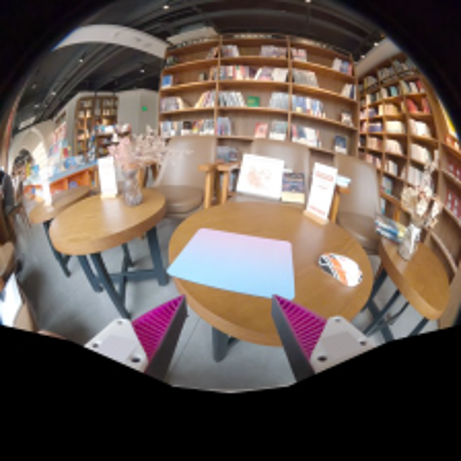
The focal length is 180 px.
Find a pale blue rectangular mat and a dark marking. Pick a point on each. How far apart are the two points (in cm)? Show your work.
Pale blue rectangular mat: pixel (233, 262), depth ≈ 40.4 cm
Dark marking: pixel (330, 268), depth ≈ 36.7 cm
Difference across the image ≈ 22.6 cm
Depth difference = 40.4 - 36.7 = 3.7 cm
Distance = √(difference across the image² + depth difference²) = √(22.6² + 3.7²) = 22.9 cm
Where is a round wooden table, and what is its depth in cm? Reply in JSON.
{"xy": [245, 317], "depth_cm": 27.7}
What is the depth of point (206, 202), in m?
1.09
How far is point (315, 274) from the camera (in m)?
0.37
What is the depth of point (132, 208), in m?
0.63
